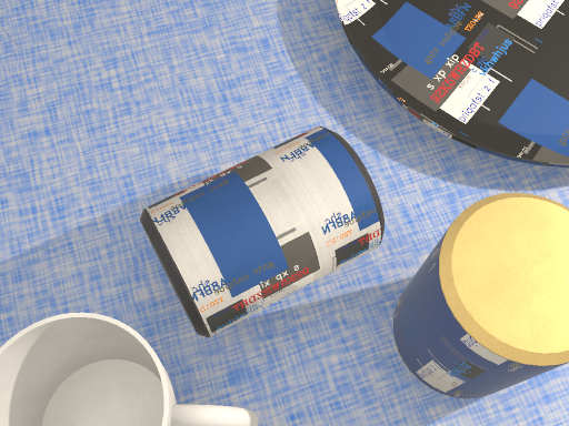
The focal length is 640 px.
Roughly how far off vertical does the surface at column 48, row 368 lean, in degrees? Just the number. 5
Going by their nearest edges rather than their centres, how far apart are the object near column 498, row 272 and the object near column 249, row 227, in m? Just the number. 0.024
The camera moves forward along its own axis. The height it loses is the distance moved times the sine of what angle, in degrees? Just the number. 67
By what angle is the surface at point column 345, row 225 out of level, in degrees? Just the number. 46
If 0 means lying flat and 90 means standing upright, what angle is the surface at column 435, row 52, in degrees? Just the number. 0
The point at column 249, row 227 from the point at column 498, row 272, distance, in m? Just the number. 0.113
